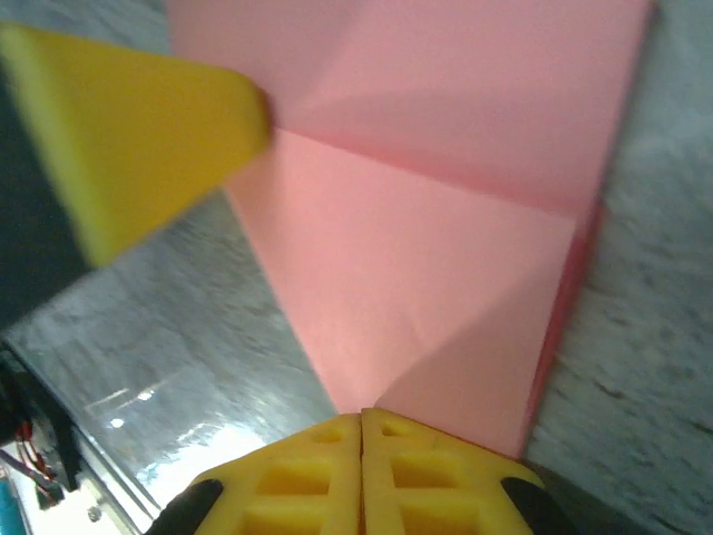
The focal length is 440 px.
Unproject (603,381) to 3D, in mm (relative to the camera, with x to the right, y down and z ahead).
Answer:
(35, 16, 61)

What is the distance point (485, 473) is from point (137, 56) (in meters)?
0.083

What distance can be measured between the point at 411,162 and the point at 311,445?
0.167 feet

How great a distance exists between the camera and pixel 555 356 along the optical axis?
0.212 feet

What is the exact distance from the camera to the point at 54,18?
0.466 ft

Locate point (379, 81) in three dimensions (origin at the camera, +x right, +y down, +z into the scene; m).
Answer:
(0.003, -0.030, 0.070)

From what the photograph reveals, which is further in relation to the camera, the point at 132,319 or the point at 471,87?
the point at 132,319

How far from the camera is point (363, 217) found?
80 mm

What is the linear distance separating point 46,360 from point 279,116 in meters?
0.297

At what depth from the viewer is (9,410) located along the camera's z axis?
13.02 inches

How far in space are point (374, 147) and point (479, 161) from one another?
0.063 feet

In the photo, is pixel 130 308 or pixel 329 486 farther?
pixel 130 308

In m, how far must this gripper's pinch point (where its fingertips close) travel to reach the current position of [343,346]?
0.019

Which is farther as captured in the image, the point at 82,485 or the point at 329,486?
the point at 82,485

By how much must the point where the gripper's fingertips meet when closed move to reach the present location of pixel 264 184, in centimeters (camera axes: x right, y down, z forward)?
(-2.2, -5.4, 0.3)

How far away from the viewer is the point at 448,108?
0.209 ft

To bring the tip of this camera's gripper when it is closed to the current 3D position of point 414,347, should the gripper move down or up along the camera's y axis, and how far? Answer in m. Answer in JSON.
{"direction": "up", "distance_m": 0.021}

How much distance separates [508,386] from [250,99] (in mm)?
69

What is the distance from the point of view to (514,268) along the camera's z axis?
0.209 ft

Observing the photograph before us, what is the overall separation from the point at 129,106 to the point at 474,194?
0.054m

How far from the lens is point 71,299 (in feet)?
0.703

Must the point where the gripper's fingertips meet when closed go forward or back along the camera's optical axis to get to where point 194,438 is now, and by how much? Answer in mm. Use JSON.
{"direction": "forward", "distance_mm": 68}

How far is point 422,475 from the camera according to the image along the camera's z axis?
0.237ft

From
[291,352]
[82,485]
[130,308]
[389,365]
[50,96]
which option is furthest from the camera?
[82,485]

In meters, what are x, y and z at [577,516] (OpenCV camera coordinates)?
(0.035, 0.040, 0.069)

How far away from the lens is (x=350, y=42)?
0.235ft

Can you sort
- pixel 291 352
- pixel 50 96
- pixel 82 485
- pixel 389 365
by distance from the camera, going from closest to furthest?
pixel 50 96
pixel 389 365
pixel 291 352
pixel 82 485
